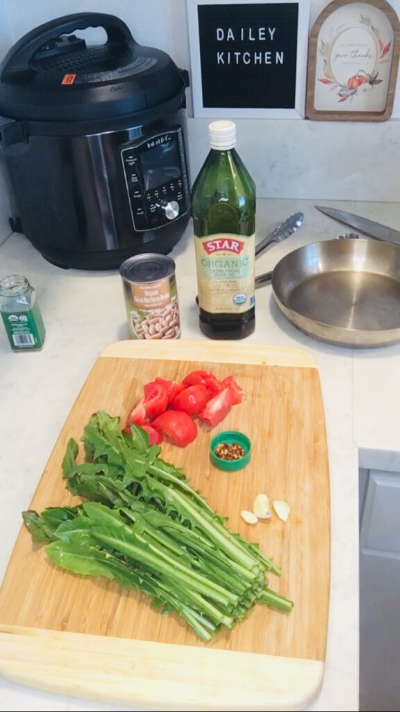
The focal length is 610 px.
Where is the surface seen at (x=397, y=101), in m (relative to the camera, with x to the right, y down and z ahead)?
(0.35, -0.45, 1.08)

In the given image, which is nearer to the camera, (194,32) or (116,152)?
(116,152)

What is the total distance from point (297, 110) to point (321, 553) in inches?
33.0

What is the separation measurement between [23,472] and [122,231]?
1.39 feet

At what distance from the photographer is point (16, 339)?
89cm

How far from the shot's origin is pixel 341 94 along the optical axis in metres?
1.10

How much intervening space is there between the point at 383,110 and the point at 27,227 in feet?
2.17

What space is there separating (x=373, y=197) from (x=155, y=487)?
0.82 metres

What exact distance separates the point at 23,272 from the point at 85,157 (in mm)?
280

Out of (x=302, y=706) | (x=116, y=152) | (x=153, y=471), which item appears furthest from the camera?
(x=116, y=152)

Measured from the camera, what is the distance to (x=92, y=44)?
44.8 inches

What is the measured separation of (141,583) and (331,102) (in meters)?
0.91

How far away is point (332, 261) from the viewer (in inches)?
39.7

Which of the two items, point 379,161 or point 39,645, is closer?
point 39,645

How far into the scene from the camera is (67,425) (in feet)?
2.48

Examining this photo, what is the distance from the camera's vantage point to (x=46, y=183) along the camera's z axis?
0.94 metres

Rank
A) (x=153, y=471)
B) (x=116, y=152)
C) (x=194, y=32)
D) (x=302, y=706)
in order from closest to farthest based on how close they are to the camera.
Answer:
(x=302, y=706) → (x=153, y=471) → (x=116, y=152) → (x=194, y=32)

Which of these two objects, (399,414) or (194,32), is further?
(194,32)

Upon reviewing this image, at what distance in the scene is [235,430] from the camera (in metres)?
0.74

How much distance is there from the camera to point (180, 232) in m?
1.06

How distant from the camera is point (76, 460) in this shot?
717 millimetres

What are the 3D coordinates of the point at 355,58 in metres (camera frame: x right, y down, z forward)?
(0.27, -0.52, 1.06)

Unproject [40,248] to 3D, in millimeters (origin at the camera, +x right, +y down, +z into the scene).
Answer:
(-272, -183, 1044)
